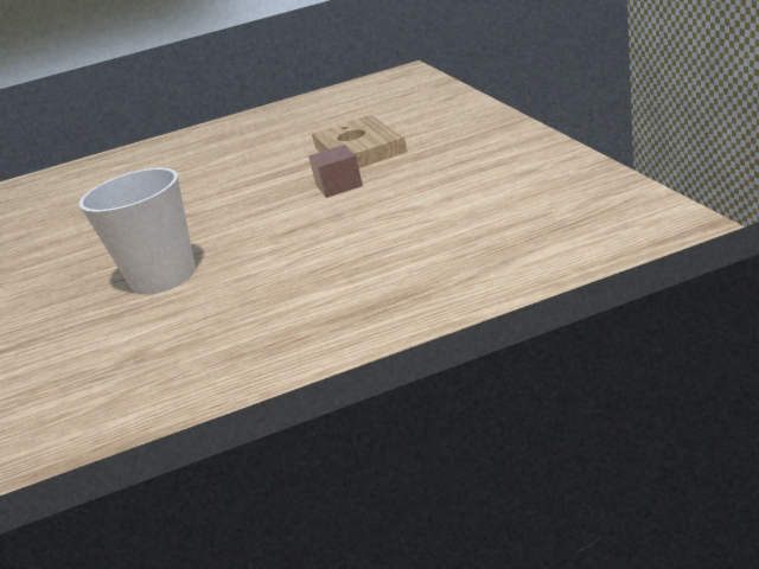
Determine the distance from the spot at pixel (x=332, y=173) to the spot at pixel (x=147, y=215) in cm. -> 19
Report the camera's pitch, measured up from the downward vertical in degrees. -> 60
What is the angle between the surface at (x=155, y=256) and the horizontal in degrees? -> 82
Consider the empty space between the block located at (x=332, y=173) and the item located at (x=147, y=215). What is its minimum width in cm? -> 14
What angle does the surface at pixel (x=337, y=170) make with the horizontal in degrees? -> 90
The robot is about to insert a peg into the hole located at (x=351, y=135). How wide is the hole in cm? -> 3
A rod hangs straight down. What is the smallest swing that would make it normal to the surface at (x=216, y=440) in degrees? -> 0
